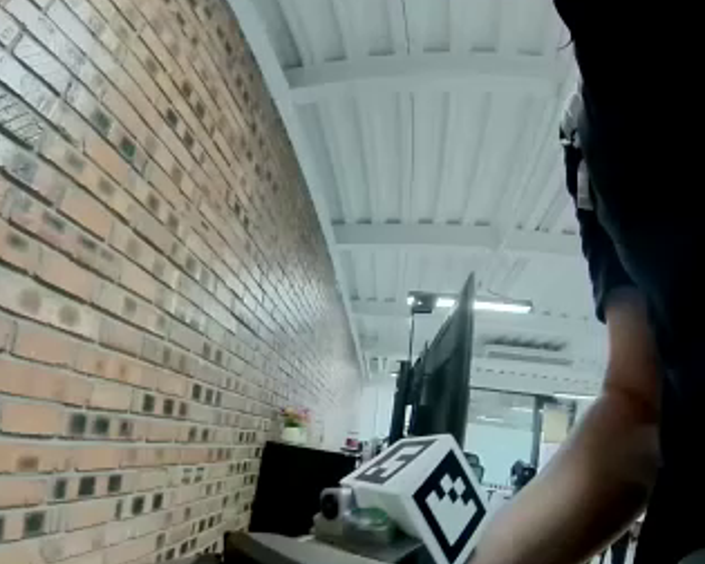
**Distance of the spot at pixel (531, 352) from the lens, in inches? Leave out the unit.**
191.3

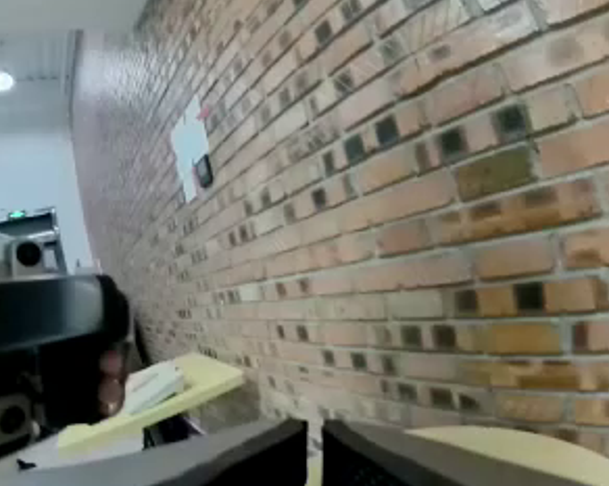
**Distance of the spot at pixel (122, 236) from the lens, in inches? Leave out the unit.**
95.3

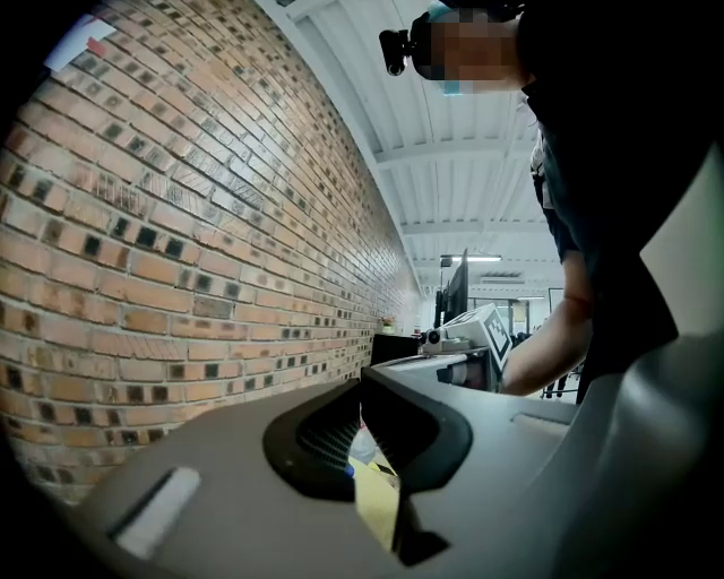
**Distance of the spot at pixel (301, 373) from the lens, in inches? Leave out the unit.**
28.4

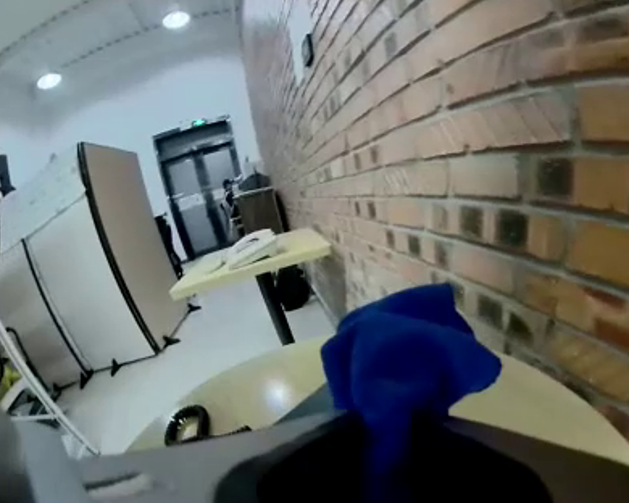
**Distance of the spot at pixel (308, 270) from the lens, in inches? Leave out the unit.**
85.3

